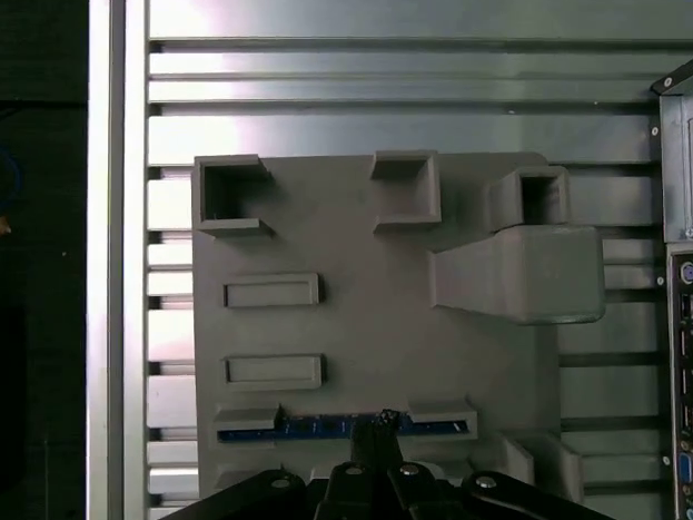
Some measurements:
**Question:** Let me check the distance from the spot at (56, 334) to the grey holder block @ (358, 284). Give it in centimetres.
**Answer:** Estimated: 106.7cm.

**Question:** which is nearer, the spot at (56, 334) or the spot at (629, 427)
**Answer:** Pretty sure it's the spot at (629, 427).

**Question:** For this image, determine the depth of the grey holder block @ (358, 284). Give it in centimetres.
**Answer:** Approximately 26.2cm.

